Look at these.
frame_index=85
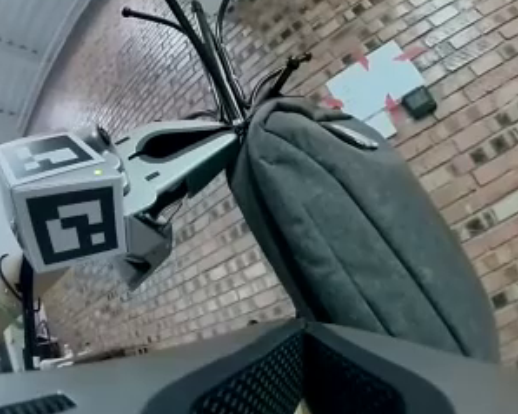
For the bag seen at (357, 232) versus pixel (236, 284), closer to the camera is the bag seen at (357, 232).
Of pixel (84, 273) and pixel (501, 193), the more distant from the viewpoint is pixel (84, 273).
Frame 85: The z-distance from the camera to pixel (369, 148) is 0.259 metres.
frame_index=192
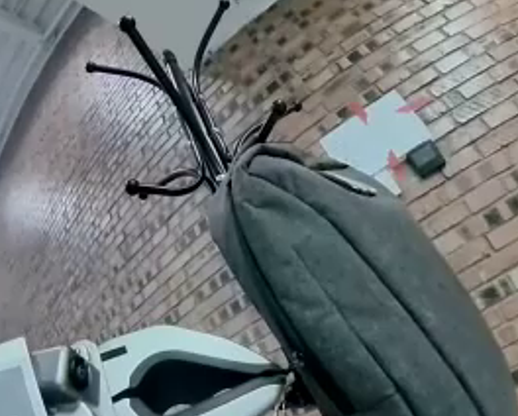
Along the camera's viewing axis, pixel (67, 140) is 2.219 metres out.
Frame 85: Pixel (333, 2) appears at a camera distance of 0.861 metres.
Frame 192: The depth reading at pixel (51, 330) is 1.950 metres.
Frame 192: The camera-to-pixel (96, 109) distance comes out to 2.001 metres.
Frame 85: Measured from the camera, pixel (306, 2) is 0.929 metres away.
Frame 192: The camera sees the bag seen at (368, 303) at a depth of 0.177 metres.
